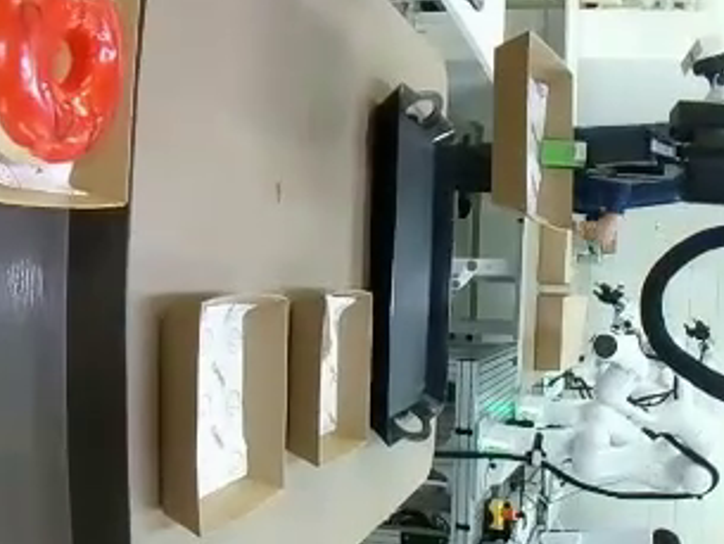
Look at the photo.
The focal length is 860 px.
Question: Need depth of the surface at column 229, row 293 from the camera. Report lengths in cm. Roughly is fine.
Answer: Roughly 61 centimetres.

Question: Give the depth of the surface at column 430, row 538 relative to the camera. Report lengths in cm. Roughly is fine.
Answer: Roughly 272 centimetres.

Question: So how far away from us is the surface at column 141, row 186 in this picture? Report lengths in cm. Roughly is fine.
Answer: Roughly 50 centimetres.

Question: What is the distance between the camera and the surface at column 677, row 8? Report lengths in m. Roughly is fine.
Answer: Roughly 4.63 metres.

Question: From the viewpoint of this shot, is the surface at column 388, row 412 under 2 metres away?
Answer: Yes.

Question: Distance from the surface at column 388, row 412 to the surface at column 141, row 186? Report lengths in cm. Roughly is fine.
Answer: Roughly 50 centimetres.

